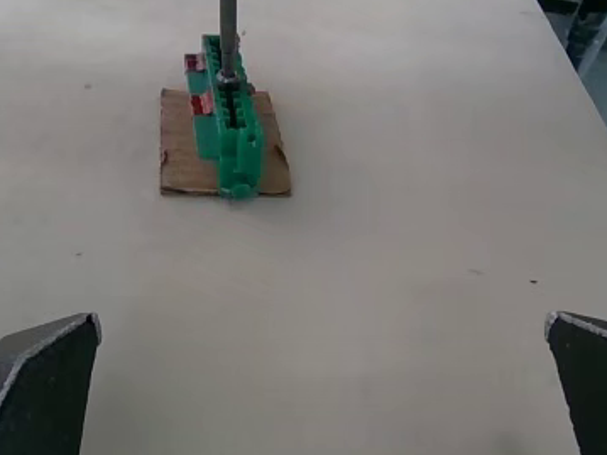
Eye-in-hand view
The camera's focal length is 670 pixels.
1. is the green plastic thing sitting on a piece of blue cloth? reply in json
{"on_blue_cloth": false, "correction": "the green plastic thing is on a piece of brown cardboard"}
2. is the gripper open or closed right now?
it's open
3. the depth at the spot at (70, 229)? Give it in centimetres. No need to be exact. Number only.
13
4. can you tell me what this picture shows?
a green plastic object with red parts sits on a piece of brown cardboard on a pale table, with a metal rod standing upright at it and two dark gripper fingers at the lower edges of the view.
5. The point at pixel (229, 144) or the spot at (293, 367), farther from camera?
point at pixel (229, 144)
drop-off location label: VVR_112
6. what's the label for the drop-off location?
VVR_112
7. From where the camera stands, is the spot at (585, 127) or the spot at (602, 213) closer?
spot at (602, 213)
